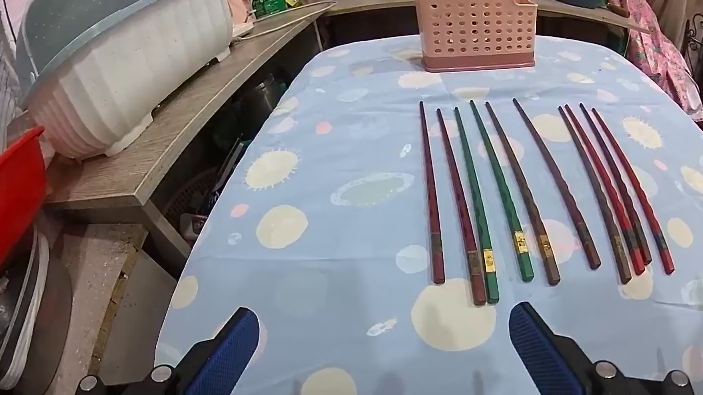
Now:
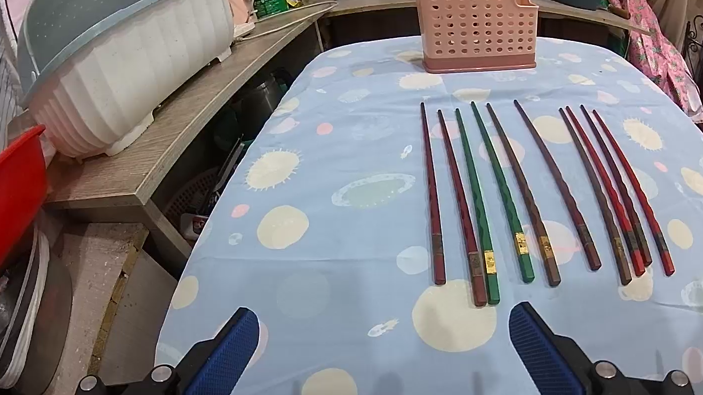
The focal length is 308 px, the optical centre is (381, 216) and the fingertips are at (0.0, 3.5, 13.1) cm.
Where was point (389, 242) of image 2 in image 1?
[387, 241]
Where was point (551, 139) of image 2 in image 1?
[550, 138]
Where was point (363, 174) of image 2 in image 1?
[362, 173]
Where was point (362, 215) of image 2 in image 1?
[361, 214]
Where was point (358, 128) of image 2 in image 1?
[357, 128]
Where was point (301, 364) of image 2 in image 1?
[300, 364]
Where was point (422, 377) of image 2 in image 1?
[423, 376]
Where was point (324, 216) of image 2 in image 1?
[323, 215]
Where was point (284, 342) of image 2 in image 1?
[284, 341]
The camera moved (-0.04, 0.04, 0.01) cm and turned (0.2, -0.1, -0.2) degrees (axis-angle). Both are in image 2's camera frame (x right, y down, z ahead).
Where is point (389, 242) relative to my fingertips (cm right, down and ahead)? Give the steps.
Match in image 1: (387, 241)
Lens distortion: small
With the camera's turn undone = (387, 241) rotated by (-0.2, 0.1, 0.2) degrees = (387, 242)
Disparity in x = 387 - 389 = -2 px, too small to triangulate
Depth ≈ 23.3 cm
Right of the camera = (x - centre x) * depth / focal length = (389 - 381) * 23.3 / 308 = 0.6 cm
Down from the camera = (y - centre y) * depth / focal length = (242 - 216) * 23.3 / 308 = 2.0 cm
From the fingertips = (right, down, depth) - fingertips = (0.6, 2.0, 23.3) - (0.0, 3.5, 13.1) = (0.6, -1.5, 10.2) cm
Between the fingers? no
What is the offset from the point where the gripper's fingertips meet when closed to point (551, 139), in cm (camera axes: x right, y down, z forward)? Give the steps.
Match in image 1: (550, 138)
Lens distortion: too large to triangulate
Depth ≈ 28.5 cm
Right of the camera ≈ 18.1 cm
Down from the camera ≈ -8.2 cm
From the fingertips = (right, down, depth) - fingertips = (18.1, -8.2, 28.5) - (0.0, 3.5, 13.1) = (18.1, -11.7, 15.4) cm
Between the fingers? no
